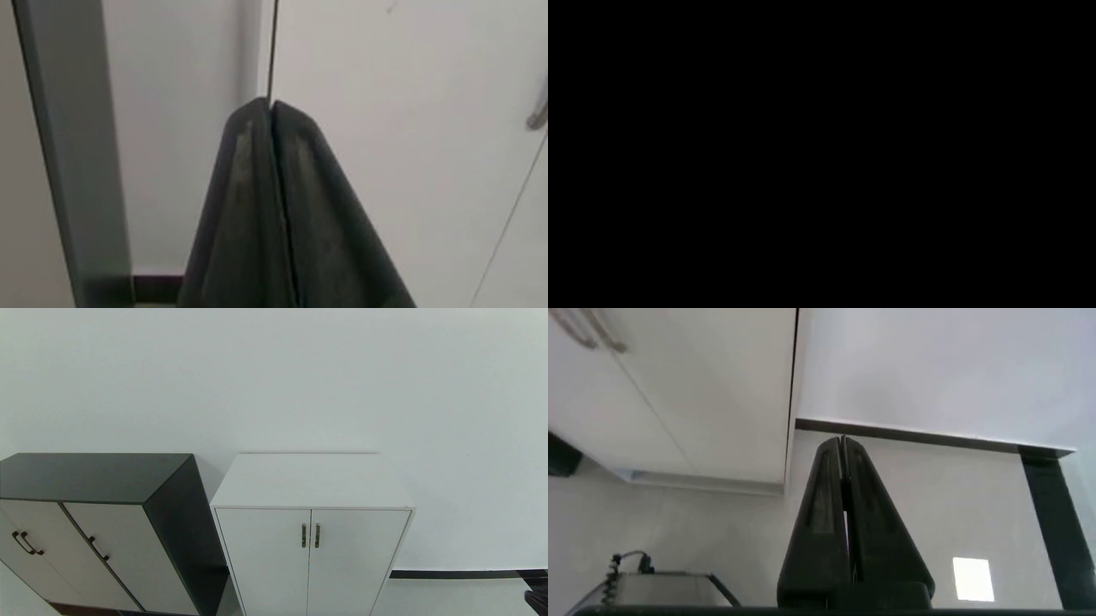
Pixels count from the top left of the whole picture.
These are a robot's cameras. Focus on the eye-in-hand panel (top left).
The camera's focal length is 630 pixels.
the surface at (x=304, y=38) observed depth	18.2in.
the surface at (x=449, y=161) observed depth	21.9in.
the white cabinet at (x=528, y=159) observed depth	22.1in.
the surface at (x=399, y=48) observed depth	18.7in.
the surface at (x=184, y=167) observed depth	35.7in.
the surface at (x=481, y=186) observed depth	22.8in.
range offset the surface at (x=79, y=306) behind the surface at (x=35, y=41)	8.3in.
